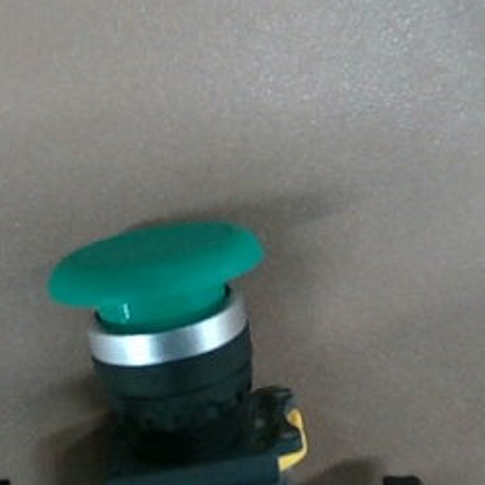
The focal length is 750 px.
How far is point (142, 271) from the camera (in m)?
0.135
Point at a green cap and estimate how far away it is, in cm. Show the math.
Pixel: (153, 279)
Opposite edges: (57, 300), (261, 255)
Apparent size = sqrt((261 - 57)^2 + (300 - 255)^2) = 209 px
Real size: about 3.9 cm
Depth = focal length * real size / apparent size = 750 * 3.9 / 209 = 14.0 cm
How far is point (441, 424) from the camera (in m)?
0.163
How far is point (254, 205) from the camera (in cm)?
15.6
